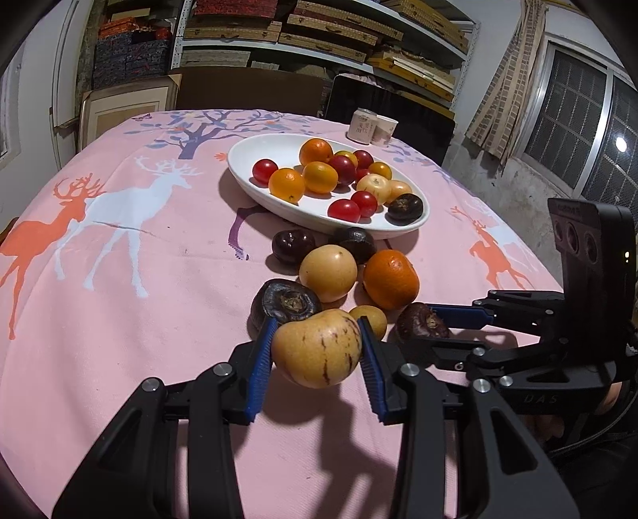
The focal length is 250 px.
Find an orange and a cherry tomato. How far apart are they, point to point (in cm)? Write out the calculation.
Orange: pixel (390, 280), depth ~ 16.1 cm
Cherry tomato: pixel (342, 209), depth ~ 22.4 cm
Gap in the image plane ~ 6.7 cm
Depth gap = 22.4 - 16.1 = 6.3 cm
Distance = sqrt(gap in the image plane**2 + depth gap**2) = sqrt(6.7**2 + 6.3**2) = 9.2 cm
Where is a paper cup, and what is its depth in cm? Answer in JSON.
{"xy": [386, 125], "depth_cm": 56.3}
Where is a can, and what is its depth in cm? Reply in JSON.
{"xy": [364, 119], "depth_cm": 53.3}
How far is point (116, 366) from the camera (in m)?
0.094
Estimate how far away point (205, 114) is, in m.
0.503
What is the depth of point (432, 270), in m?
0.241
